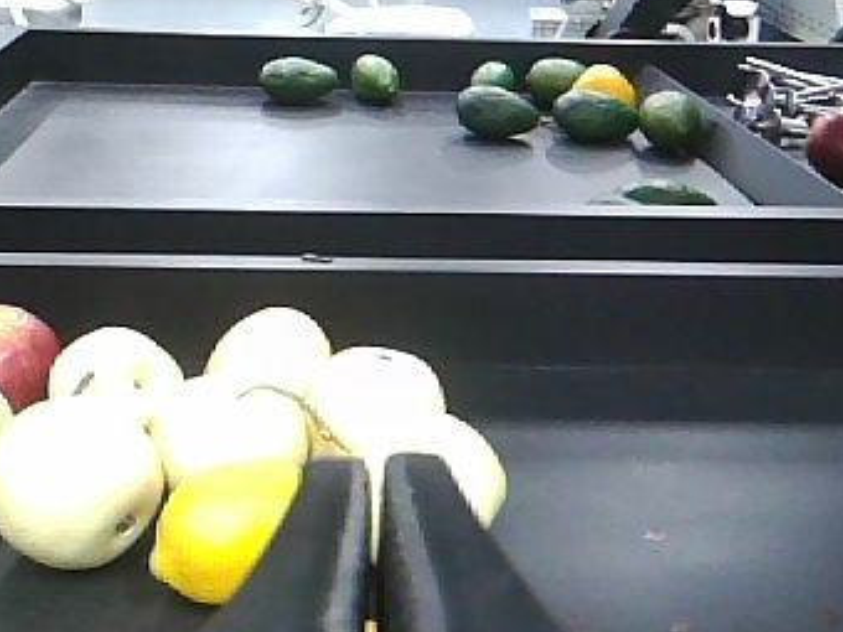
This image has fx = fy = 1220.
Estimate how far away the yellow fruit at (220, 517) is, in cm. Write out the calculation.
True size ≈ 6.6 cm
Edges: (180, 590), (251, 462)
Size in pixels = sqrt((251 - 180)^2 + (590 - 462)^2) = 146 px
Depth = focal length * true size / size in pixels = 1220 * 6.6 / 146 = 55.2 cm
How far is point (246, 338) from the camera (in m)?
0.715
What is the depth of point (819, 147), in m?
1.231
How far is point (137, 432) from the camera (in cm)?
61.9
